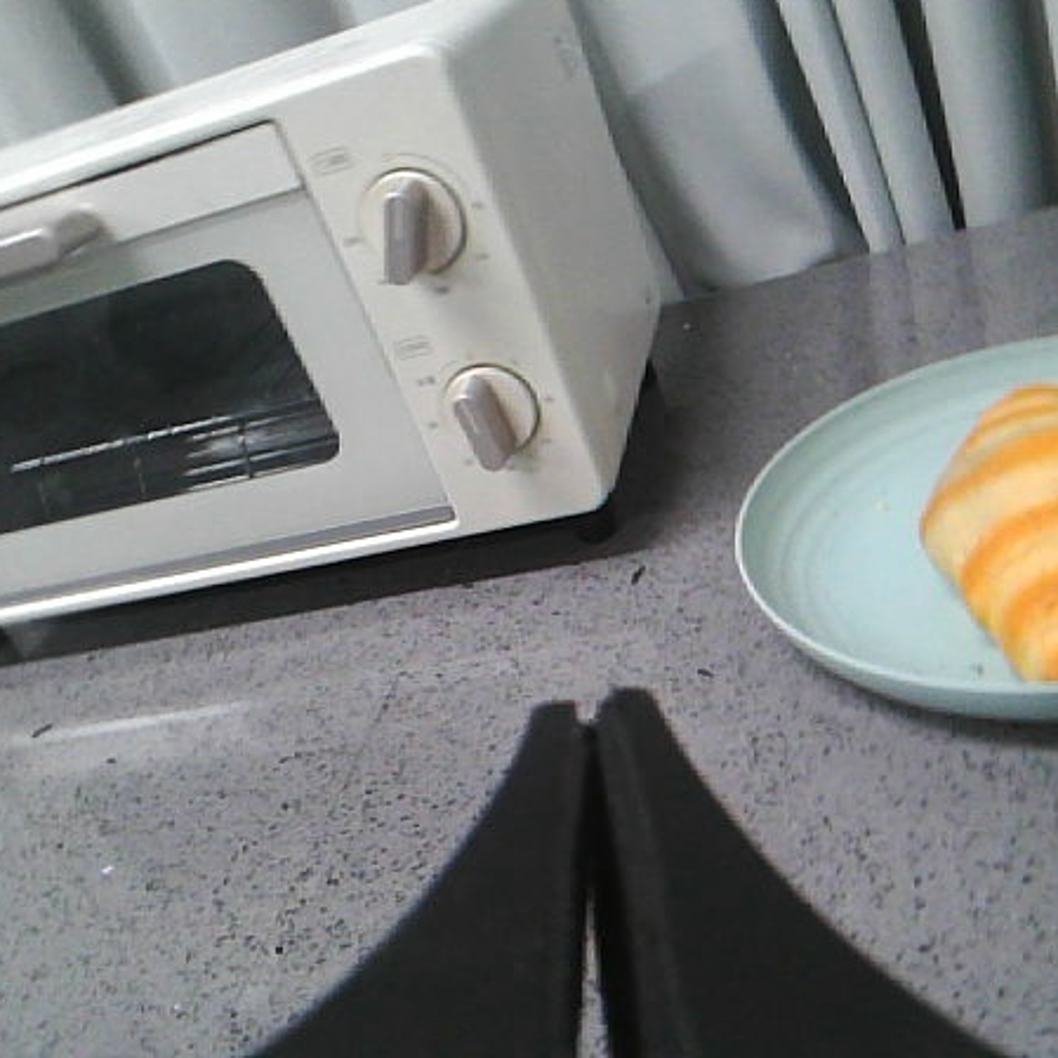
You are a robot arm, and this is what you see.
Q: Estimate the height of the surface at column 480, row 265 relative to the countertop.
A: It's 132 millimetres up.
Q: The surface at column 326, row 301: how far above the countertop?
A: Its height is 132 millimetres.
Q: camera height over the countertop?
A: The camera is at 235 millimetres.
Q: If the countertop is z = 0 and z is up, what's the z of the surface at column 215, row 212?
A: It's 174 millimetres up.
